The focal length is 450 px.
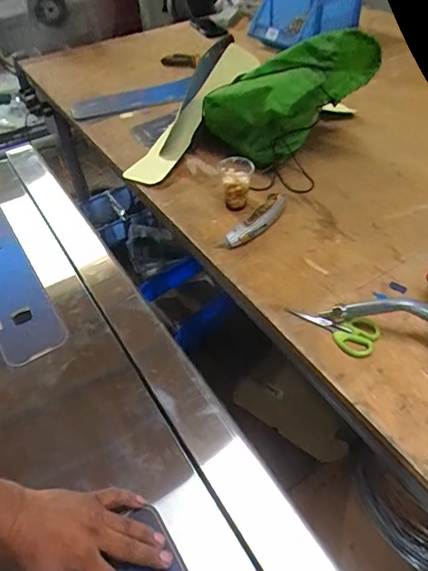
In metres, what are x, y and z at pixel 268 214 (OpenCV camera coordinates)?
(0.096, -0.123, 0.790)

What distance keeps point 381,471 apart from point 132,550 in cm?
76.5

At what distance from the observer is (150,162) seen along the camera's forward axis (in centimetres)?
99.8

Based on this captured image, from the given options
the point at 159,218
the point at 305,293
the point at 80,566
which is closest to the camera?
the point at 80,566

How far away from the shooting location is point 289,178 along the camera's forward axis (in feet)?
2.910

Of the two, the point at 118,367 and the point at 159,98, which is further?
the point at 159,98

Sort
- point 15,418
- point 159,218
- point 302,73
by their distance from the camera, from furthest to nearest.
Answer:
point 159,218
point 302,73
point 15,418

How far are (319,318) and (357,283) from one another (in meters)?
0.097

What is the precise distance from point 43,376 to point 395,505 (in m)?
0.831

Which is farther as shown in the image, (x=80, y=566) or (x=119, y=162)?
(x=119, y=162)

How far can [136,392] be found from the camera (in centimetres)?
61.7

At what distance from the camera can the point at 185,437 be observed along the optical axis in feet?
1.879

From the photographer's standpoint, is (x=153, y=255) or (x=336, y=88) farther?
(x=153, y=255)

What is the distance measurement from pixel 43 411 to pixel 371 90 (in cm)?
100.1

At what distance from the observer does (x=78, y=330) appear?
693 millimetres

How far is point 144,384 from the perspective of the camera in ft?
2.046

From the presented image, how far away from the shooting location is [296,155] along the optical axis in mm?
929

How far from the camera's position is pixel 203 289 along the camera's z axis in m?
1.394

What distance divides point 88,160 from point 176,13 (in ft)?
3.155

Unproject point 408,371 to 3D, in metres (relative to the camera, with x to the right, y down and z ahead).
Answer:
(0.246, 0.108, 0.575)

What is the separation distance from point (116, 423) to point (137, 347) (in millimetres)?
118

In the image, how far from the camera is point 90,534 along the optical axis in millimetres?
453

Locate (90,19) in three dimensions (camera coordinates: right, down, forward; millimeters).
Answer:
(-510, -1093, 1872)
